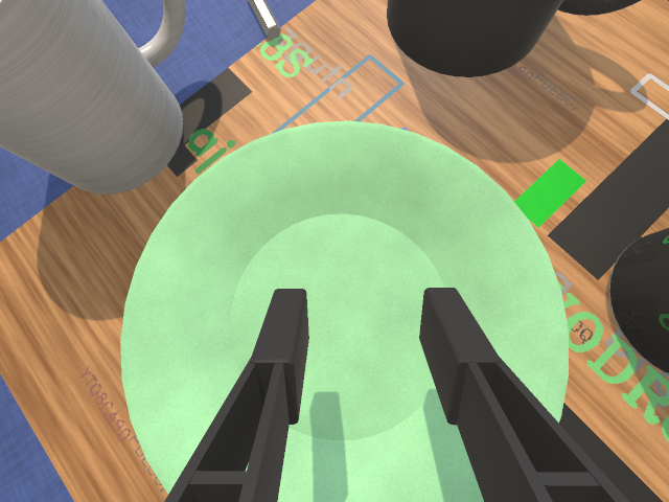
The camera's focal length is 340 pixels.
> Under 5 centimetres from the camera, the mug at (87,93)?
Nope.
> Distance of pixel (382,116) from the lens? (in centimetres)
Somewhere near 18.2 centimetres.
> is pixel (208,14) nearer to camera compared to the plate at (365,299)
Nope.
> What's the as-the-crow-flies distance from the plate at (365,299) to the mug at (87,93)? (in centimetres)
approx 13.8 centimetres
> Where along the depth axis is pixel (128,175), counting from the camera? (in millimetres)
It's about 169 millimetres away.
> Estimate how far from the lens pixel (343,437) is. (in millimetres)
Somewhere near 143 millimetres.
